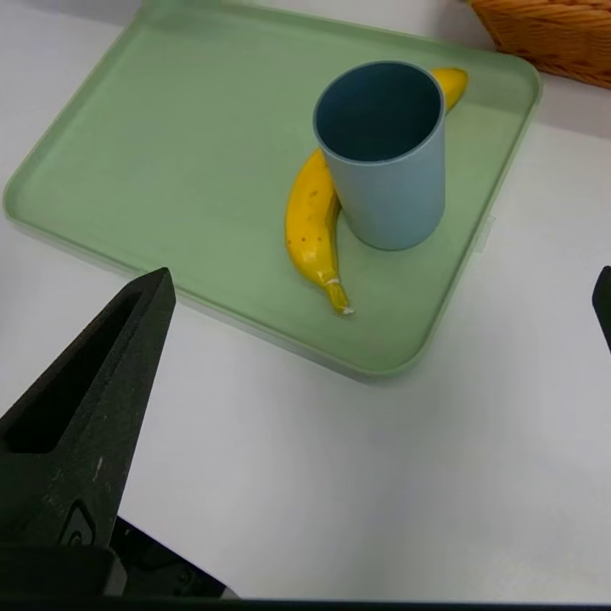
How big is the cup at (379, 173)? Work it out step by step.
Actual span ≈ 11.3 cm
Edge pixels: (378, 62), (380, 248)
Span in the image = √((380 - 378)² + (248 - 62)²) = 186 px
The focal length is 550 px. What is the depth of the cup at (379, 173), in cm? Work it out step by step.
Distance from the camera = focal length · actual span / span in the image = 550 · 11.3 / 186 = 33.4 cm
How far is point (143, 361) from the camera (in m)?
0.102
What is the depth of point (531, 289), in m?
0.349
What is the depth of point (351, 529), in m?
0.315
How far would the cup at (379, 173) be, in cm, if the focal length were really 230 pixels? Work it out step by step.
Distance from the camera = focal length · actual span / span in the image = 230 · 11.3 / 186 = 14.0 cm
